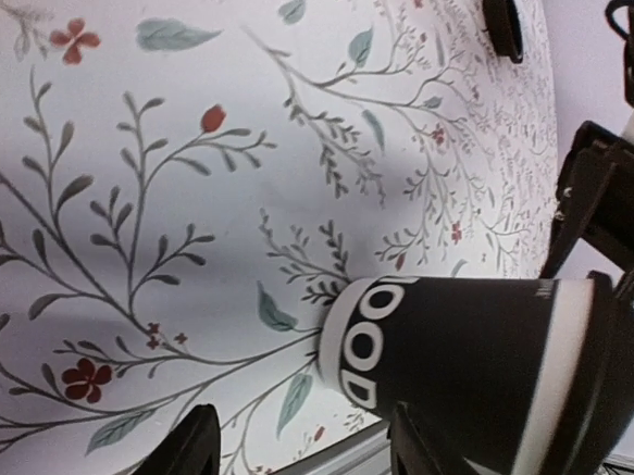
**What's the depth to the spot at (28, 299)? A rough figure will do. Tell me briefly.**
The depth is 82 mm.

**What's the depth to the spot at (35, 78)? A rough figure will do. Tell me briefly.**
The depth is 77 mm.

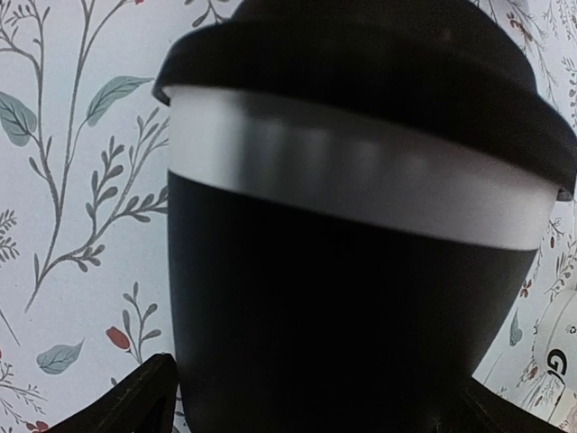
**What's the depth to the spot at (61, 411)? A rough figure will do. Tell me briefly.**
The depth is 94 mm.

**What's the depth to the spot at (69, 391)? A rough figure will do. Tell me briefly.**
The depth is 95 mm.

